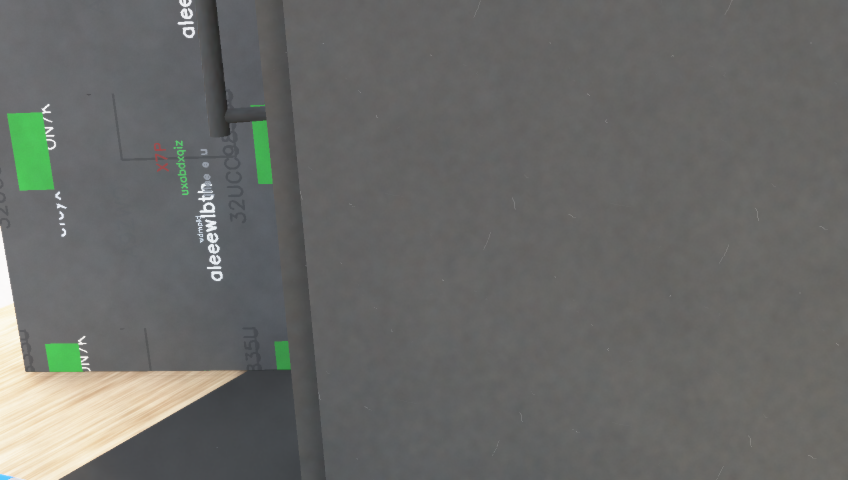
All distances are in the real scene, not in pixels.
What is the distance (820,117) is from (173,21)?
0.458 metres

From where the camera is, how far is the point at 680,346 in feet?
1.557

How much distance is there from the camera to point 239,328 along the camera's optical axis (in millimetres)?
823

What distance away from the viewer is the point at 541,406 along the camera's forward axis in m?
0.504

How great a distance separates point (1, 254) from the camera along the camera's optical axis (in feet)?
6.256

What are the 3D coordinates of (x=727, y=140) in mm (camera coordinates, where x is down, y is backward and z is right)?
(-37, -443, 113)

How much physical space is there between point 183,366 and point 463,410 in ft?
1.212

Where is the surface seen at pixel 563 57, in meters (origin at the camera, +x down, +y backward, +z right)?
(-0.069, -0.454, 0.053)

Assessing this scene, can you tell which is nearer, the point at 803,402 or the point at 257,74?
the point at 803,402

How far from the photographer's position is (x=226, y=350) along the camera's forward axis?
0.829 metres

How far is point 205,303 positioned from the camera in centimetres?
82.0

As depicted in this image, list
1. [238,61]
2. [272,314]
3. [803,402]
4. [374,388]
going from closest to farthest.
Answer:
[803,402] → [374,388] → [238,61] → [272,314]

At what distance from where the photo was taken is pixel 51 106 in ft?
2.582

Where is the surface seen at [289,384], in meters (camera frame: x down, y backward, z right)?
(0.098, -0.807, -0.091)

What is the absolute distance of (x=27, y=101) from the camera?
0.788 metres

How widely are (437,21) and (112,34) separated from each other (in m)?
0.367

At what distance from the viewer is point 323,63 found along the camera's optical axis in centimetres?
48.9

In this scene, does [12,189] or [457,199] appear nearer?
[457,199]

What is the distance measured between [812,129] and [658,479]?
6.28 inches

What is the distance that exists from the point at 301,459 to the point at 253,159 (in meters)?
0.280

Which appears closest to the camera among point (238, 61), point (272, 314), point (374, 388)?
point (374, 388)

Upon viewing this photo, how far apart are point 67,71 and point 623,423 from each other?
1.520 ft
